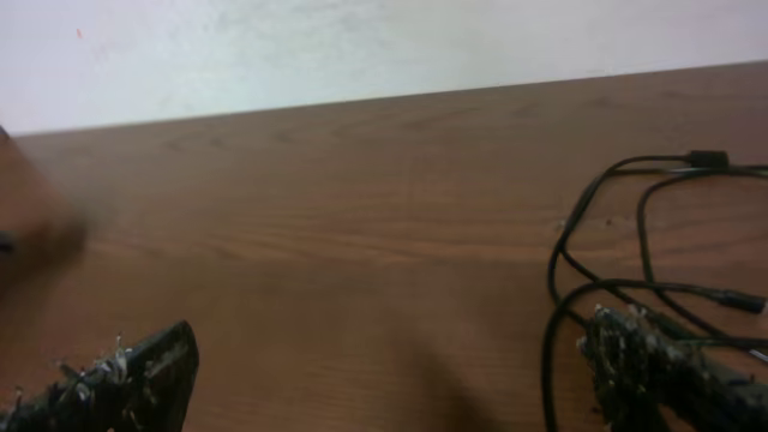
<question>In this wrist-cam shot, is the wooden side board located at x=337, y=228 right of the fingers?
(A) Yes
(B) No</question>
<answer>B</answer>
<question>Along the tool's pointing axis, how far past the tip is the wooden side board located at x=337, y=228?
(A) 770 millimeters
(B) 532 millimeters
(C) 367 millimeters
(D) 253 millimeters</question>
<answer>D</answer>
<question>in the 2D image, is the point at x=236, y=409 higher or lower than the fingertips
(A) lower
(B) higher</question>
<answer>A</answer>
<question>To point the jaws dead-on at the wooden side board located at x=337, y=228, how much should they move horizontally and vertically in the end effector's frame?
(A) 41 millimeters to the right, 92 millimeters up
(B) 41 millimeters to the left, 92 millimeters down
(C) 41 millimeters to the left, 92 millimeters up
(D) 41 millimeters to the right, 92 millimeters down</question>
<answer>B</answer>
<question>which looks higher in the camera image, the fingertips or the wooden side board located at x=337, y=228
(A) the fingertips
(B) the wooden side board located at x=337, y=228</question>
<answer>B</answer>
